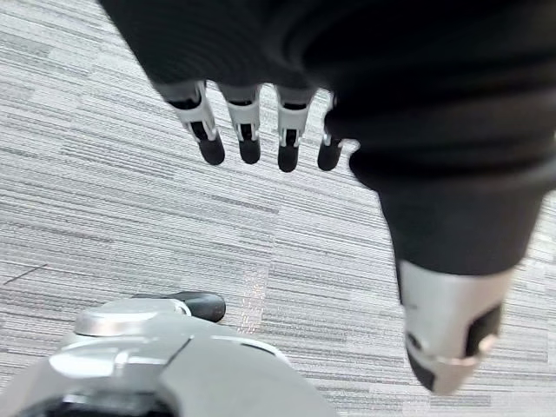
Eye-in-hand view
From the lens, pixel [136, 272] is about 21.2 inches away.
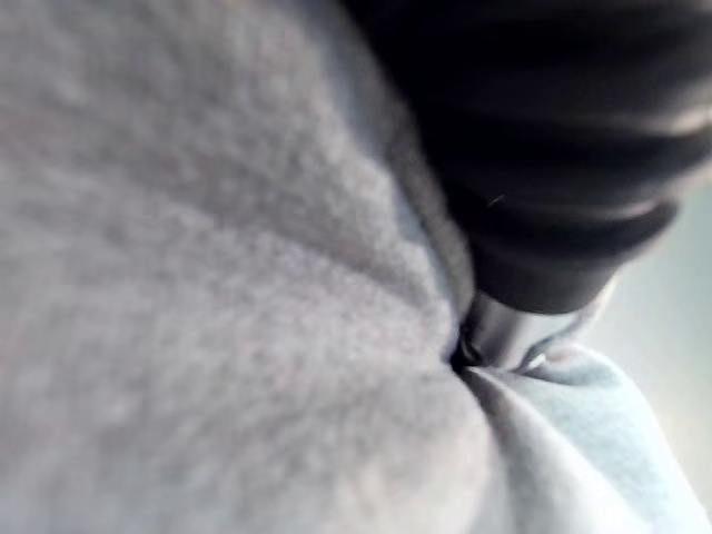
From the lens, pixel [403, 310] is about 2.6 inches away.
